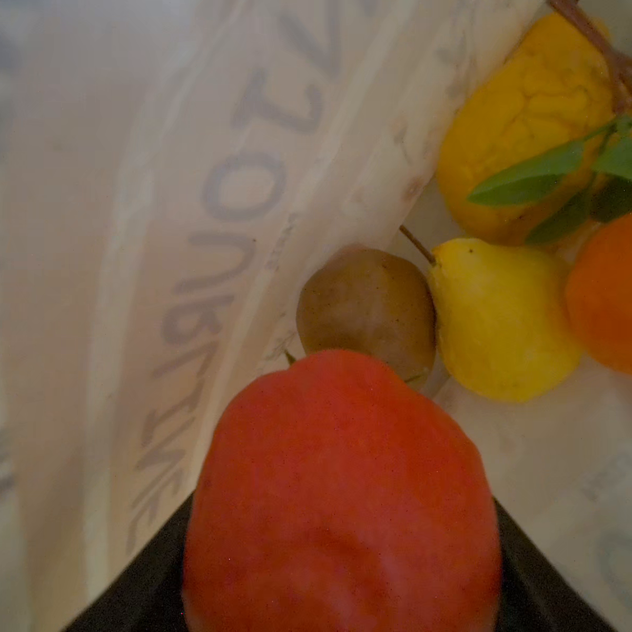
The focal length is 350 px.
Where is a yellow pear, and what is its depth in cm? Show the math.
Position in the image: (503, 322)
Opposite edges: (496, 245), (517, 402)
Span in pixels = √((517 - 496)² + (402 - 245)²) = 158 px
Physical span ≈ 5.3 cm
Depth = focal length · physical span / span in pixels = 350 · 5.3 / 158 = 11.7 cm
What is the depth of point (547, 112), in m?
0.113
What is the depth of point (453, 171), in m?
0.133
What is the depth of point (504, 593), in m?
0.064
